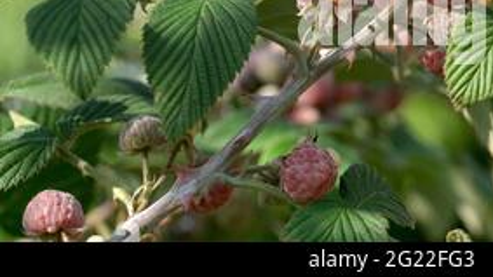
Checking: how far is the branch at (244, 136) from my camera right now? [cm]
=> 45.8
